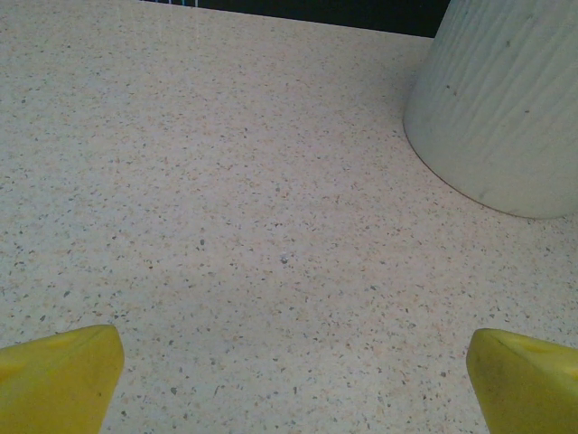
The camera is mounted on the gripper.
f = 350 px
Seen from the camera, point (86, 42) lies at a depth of 40.7cm.
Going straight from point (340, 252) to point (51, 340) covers 22.7cm.
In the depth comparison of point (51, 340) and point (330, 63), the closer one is point (51, 340).
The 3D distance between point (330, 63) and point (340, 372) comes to 39.0cm.
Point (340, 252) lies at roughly 28.6cm from the camera.
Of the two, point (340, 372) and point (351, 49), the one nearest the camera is point (340, 372).
